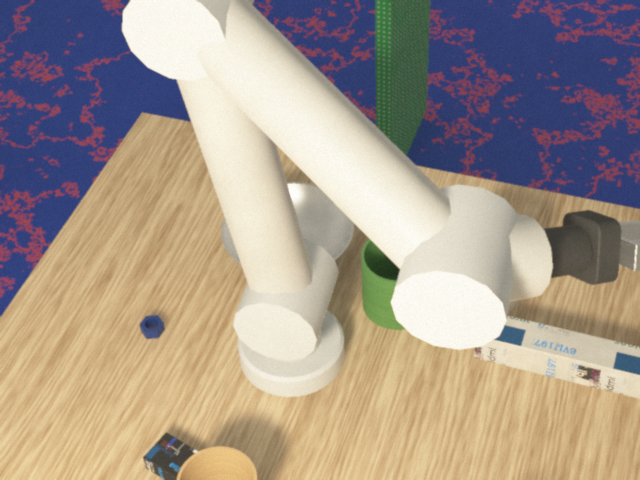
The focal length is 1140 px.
Input: The spot at (x=37, y=333) is how far from the camera (cm)? No need to be exact. Write numbers in words.
Output: one hundred thirty-nine centimetres
Input: Is the spot at (x=312, y=209) further back in the scene than the spot at (x=199, y=453)? (Y/N)
Output: Y
Input: Which is more close to camera, the spot at (x=417, y=24) or the spot at (x=303, y=363)?
Output: the spot at (x=303, y=363)
Input: I want to know how far the box at (x=167, y=457) is from the camera. Measure in cm. No need to be exact. Write numbers in words.
Output: one hundred twenty-three centimetres
